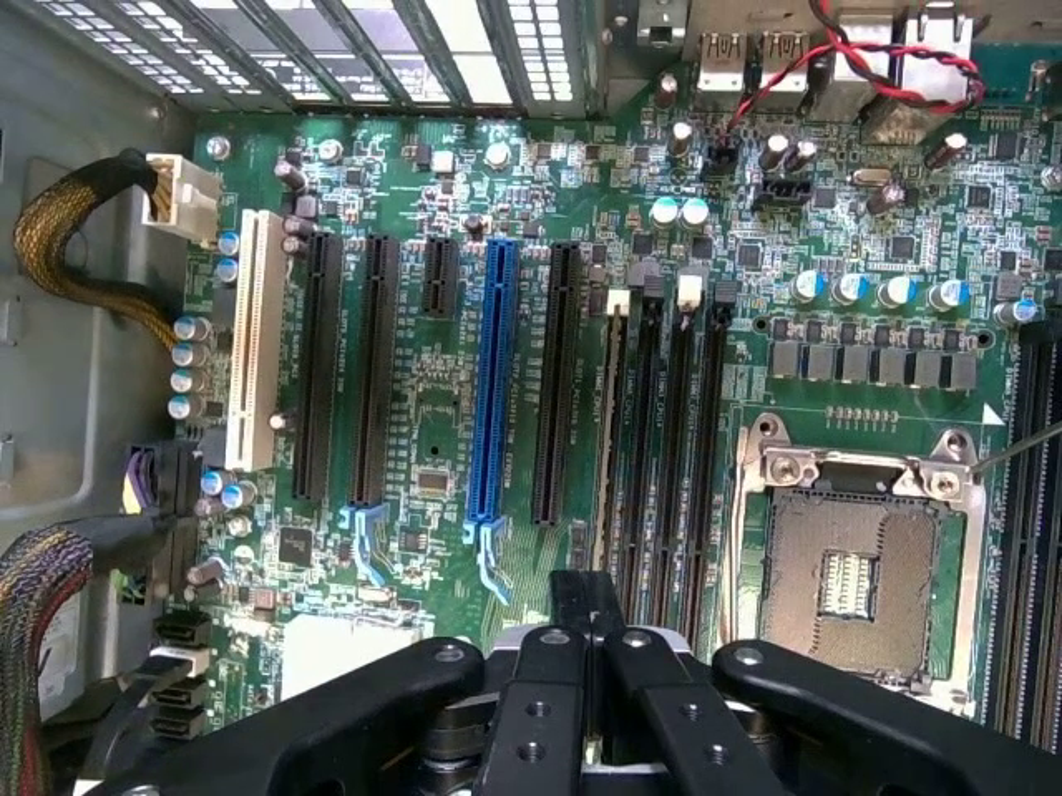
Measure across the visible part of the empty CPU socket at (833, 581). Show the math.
True size ≈ 4.9 cm
Edges: (765, 574), (929, 591)
Apparent size = √((929 - 765)² + (591 - 574)²) = 165 px
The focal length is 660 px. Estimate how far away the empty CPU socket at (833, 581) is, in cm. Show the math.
Depth = focal length × true size / apparent size = 660 × 4.9 / 165 = 19.6 cm
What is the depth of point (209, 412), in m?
0.23
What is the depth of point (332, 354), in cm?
22.2
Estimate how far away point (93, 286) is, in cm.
19.2
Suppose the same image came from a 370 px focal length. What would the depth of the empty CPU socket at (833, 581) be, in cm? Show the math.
Depth = focal length × true size / apparent size = 370 × 4.9 / 165 = 11.0 cm
